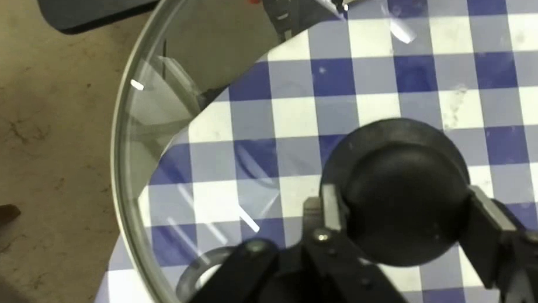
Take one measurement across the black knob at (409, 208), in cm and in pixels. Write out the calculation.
Real span: about 5.8 cm
Edges: (369, 124), (434, 259)
Span in the image = sqrt((434 - 369)^2 + (259 - 124)^2) = 150 px
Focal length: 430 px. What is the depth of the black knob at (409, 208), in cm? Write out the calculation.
Depth = focal length * real span / span in the image = 430 * 5.8 / 150 = 16.6 cm
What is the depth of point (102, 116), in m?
1.214
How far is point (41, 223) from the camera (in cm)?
118.0
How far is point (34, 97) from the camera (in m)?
1.213
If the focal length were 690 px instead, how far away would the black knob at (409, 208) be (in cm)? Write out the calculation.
Depth = focal length * real span / span in the image = 690 * 5.8 / 150 = 26.7 cm
